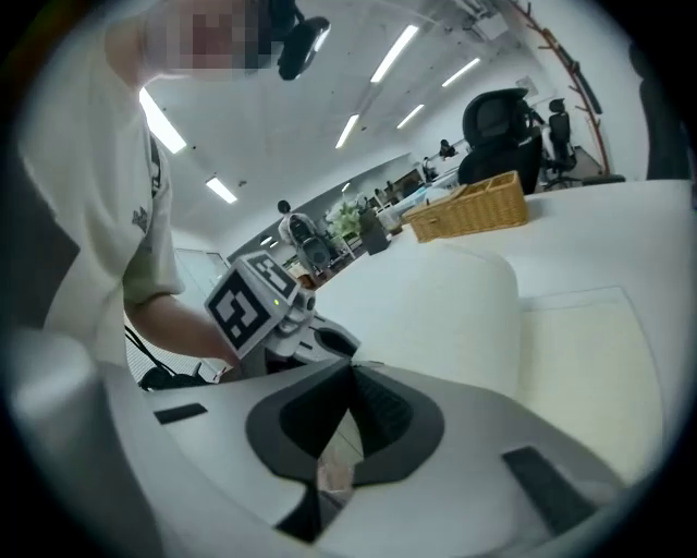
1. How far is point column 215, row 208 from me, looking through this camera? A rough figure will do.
319 centimeters.
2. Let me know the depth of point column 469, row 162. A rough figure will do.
36 centimeters.
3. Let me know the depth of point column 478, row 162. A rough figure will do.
36 centimeters.
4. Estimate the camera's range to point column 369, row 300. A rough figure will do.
37 centimeters.
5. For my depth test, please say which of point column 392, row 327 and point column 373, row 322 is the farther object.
Point column 373, row 322.
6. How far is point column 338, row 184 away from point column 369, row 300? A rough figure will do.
521 centimeters.
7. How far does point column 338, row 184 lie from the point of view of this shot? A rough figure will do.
471 centimeters.
